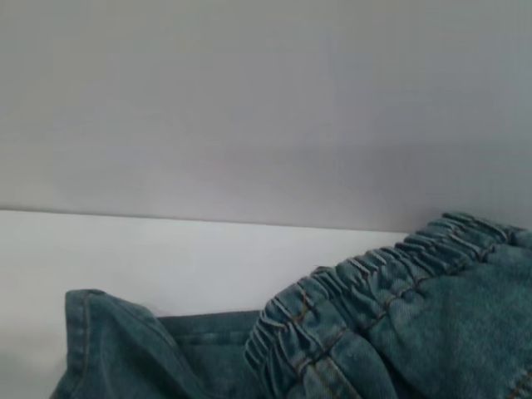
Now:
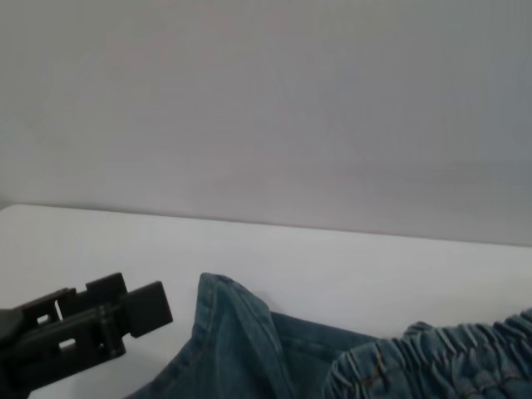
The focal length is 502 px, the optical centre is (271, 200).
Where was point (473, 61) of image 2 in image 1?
[302, 51]
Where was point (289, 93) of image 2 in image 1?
[137, 82]
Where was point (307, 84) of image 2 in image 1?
[153, 73]
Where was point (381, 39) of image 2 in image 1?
[214, 27]
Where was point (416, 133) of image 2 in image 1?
[265, 123]
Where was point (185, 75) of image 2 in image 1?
[29, 62]
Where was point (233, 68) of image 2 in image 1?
[76, 55]
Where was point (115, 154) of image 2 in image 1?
out of view
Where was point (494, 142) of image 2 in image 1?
[334, 132]
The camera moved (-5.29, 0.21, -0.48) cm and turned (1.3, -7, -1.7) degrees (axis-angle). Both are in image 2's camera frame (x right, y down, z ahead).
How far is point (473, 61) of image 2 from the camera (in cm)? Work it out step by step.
Match in image 1: (302, 51)
Lens distortion: small
With the camera's turn undone = (302, 51) rotated by (-1.3, 7, 1.7) degrees = (368, 63)
Parallax in x = 368 - 473 = -105 px
Pixels from centre = 368 - 271 = 97 px
Depth = (focal length · move right - pixels from centre · move ahead) / parallax = (502 · (-5.29) - 97 · (-0.48)) / (-105) = (-2655.58 - (-46.56)) / (-105) = -2609.02 / (-105) = 24.8 cm
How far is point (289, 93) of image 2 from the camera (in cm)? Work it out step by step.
Match in image 1: (137, 82)
Lens distortion: small
With the camera's turn undone = (137, 82) rotated by (-1.3, 7, 1.7) degrees = (205, 94)
Parallax in x = 205 - 289 = -84 px
Pixels from centre = 205 - 271 = -66 px
Depth = (focal length · move right - pixels from centre · move ahead) / parallax = (502 · (-5.29) - (-66) · (-0.48)) / (-84) = (-2655.58 - 31.68) / (-84) = -2687.26 / (-84) = 32.0 cm
